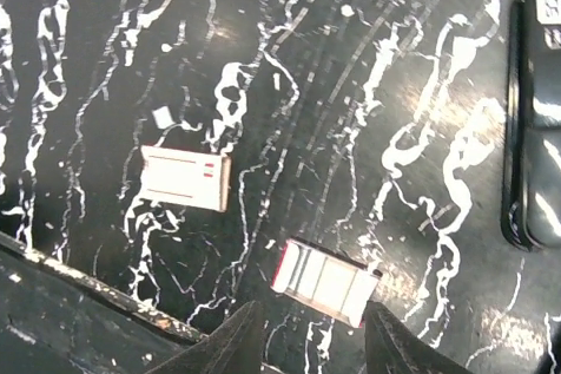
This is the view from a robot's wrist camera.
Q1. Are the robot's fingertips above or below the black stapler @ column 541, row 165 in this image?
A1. below

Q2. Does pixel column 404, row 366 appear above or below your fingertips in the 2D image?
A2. below

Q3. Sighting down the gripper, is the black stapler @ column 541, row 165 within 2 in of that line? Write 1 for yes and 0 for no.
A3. 0

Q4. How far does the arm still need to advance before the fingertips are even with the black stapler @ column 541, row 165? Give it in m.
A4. approximately 0.104 m

